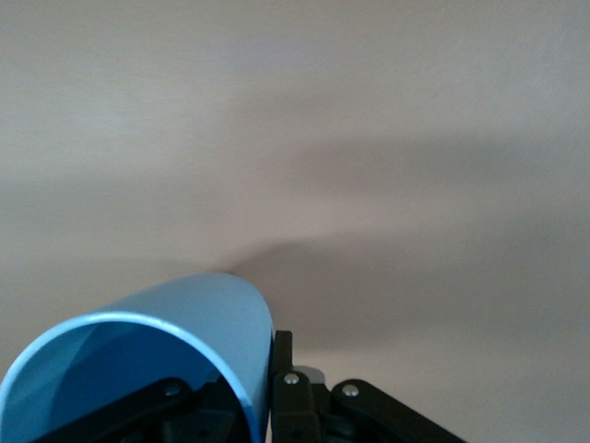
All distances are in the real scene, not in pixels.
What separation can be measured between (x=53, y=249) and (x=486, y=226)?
0.887ft

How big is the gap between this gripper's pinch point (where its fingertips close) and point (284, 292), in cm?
6.6

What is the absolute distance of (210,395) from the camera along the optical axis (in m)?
0.109

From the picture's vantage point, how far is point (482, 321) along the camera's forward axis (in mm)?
229

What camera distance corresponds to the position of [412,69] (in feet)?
0.637

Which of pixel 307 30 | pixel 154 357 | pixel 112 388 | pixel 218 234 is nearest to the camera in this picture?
pixel 112 388

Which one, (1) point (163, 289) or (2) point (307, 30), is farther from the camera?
(2) point (307, 30)

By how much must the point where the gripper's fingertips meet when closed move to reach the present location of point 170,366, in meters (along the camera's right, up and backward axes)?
(-0.051, -0.011, -0.010)

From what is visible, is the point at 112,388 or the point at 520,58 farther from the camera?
the point at 520,58

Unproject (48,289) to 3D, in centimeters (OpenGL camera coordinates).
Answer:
(-16.3, -4.4, -23.2)

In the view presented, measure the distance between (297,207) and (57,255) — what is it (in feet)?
0.514

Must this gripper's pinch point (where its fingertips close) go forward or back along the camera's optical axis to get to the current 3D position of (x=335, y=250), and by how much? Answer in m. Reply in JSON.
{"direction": "forward", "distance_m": 0.056}

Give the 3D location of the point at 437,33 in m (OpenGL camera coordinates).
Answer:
(0.075, 0.101, -0.189)

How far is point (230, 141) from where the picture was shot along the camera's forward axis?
0.206 metres

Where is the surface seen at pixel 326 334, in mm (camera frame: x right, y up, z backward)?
(19, -73, -234)

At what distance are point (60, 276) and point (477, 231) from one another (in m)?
0.265

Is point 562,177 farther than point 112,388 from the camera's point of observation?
Yes

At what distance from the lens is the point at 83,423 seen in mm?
96

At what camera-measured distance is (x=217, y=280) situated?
18.8 cm

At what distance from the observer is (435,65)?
193mm

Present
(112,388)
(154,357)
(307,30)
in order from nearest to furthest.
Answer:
(112,388) → (154,357) → (307,30)

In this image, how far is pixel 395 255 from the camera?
0.220 meters

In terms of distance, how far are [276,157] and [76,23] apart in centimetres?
13.0

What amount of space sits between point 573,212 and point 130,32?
0.275 meters

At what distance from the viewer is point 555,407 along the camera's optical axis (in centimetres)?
24.3

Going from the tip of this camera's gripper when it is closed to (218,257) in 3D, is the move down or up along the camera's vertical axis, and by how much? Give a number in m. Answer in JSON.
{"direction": "up", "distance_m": 0.038}

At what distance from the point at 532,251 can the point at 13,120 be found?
32.0cm
